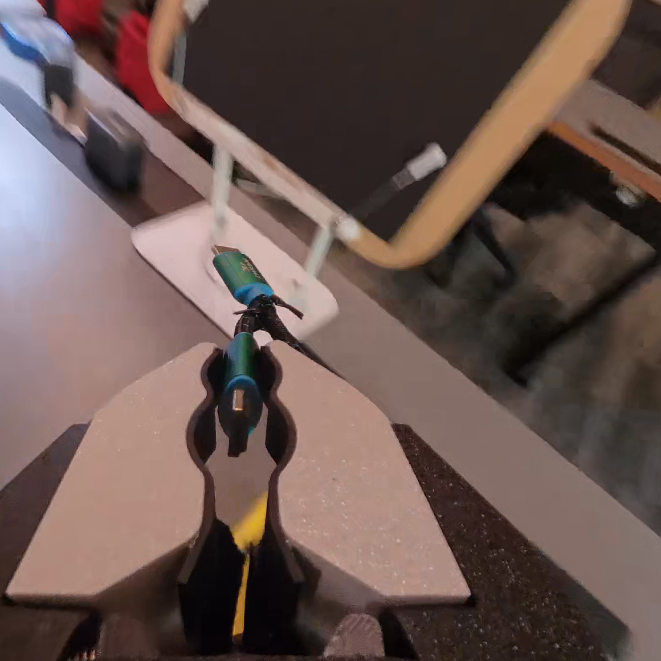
**Question:** Compared to the point at column 342, row 29, how much farther from the lens is the point at column 21, row 116 in meters? Number only.
**Answer:** 0.198

**Question:** The green HDMI plug @ column 237, row 390 is how far from the camera in meters? Number only.
**Answer:** 0.117

**Question:** The point at column 194, row 69 is less than 0.3m from camera, true? (yes/no)
**Answer:** no

**Question:** Find how much deeper the point at column 400, row 314 is than the point at column 239, row 111 in this image. Give it in meters. Number only.
**Answer:** 1.450

